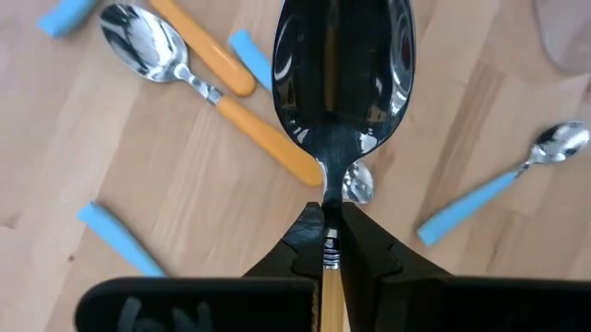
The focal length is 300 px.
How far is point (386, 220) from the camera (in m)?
0.234
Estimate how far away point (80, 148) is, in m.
0.220
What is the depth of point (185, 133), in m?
0.224
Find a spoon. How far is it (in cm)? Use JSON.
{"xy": [563, 139], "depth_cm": 22.8}
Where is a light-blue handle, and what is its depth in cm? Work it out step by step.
Location: (448, 218)
Edges: (421, 239), (507, 172)
Apparent size = sqrt((507 - 421)**2 + (239 - 172)**2) = 109 px
True size ~ 8.8 cm
Depth = focal length * true size / apparent size = 300 * 8.8 / 109 = 24.2 cm
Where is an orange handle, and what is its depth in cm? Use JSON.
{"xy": [224, 65], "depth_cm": 21.9}
